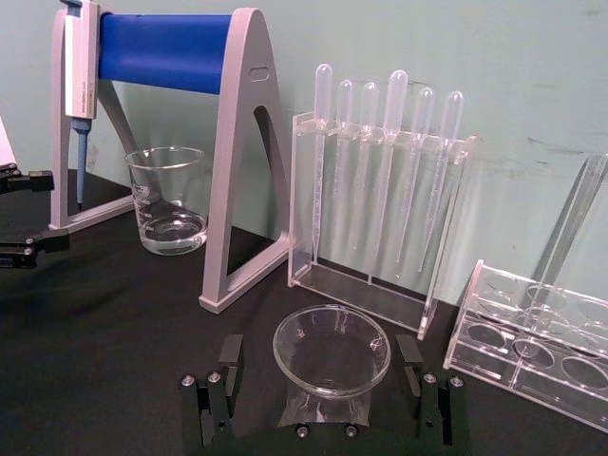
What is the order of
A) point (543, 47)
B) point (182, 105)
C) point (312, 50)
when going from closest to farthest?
point (543, 47)
point (312, 50)
point (182, 105)

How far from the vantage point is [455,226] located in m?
0.369

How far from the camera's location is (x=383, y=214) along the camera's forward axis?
0.400 meters

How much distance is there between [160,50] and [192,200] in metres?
0.170

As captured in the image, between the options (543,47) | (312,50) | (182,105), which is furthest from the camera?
(182,105)

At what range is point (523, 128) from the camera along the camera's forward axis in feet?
1.002

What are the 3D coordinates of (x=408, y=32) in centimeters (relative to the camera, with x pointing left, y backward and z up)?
(-9.4, -32.5, 17.1)

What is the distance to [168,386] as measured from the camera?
294 millimetres

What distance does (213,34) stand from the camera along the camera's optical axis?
32.8 cm

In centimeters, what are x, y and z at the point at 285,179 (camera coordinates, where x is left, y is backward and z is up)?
(1.8, -41.9, 5.5)

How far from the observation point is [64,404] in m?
0.277

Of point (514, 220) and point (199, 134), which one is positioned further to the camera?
point (199, 134)

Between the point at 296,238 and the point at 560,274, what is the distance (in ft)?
0.817

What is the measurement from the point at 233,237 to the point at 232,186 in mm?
182

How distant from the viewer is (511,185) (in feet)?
1.074

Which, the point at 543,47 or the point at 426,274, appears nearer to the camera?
the point at 543,47

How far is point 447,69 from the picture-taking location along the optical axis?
0.320m

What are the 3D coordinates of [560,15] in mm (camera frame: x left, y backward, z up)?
(-186, -267, 153)

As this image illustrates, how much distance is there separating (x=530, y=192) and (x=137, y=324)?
0.377 metres

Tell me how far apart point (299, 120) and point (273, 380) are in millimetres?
228

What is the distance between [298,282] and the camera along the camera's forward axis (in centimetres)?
41.5

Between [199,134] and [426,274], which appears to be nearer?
[426,274]

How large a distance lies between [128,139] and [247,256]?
259mm
